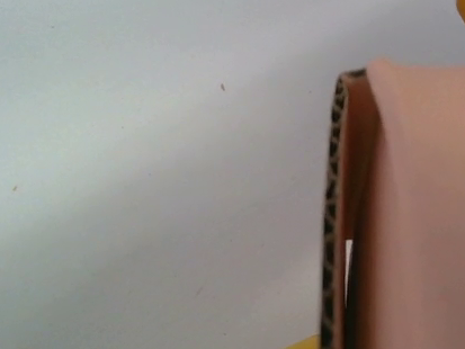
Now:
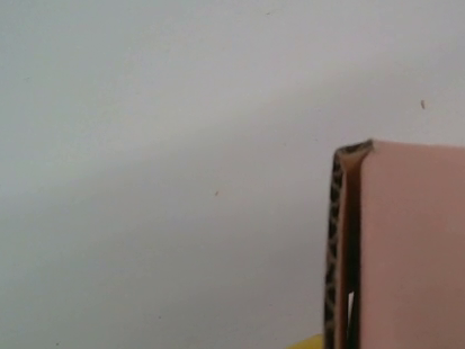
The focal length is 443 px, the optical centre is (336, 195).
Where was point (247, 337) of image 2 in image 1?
[67, 306]
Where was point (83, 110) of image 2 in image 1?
out of view
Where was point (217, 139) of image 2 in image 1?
[5, 137]
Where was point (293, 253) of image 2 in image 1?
[108, 223]
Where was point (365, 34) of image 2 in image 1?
[156, 34]
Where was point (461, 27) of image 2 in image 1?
[245, 23]
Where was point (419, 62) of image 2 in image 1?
[211, 52]
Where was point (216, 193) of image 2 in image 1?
[11, 185]
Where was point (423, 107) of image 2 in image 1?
[221, 86]
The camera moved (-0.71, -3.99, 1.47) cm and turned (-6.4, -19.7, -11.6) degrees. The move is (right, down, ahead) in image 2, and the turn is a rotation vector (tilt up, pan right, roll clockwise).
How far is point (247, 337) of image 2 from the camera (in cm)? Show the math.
Same point in image 1: (67, 306)
Lens distortion: small
Without the rotation = (67, 306) rotated by (6.4, 19.7, 11.6) degrees = (238, 210)
Parallax in y = 210 - 337 = -127 px
Pixels from centre = 210 - 195 = 15 px
Depth = (focal length * move down - pixels from centre * move ahead) / parallax = (443 * (-3.99) - 15 * 1.47) / (-127) = (-1767.57 - 22.05) / (-127) = -1789.62 / (-127) = 14.1 cm
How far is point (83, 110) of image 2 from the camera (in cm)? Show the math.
Same point in image 1: out of view, so can't triangulate
Depth: about 20.1 cm
